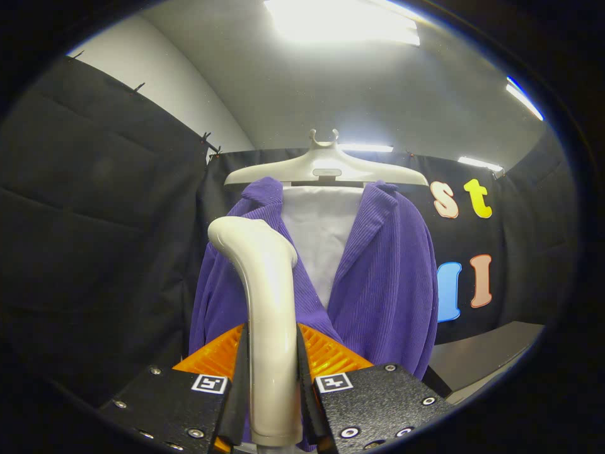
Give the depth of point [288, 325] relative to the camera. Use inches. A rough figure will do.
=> 4 inches.
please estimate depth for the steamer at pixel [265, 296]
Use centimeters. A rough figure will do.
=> 12 centimeters.
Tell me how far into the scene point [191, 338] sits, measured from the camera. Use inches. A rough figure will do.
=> 9 inches.
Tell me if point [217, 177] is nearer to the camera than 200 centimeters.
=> Yes.
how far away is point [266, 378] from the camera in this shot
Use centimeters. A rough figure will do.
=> 8 centimeters.
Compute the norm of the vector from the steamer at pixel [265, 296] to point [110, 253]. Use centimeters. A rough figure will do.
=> 67 centimeters.
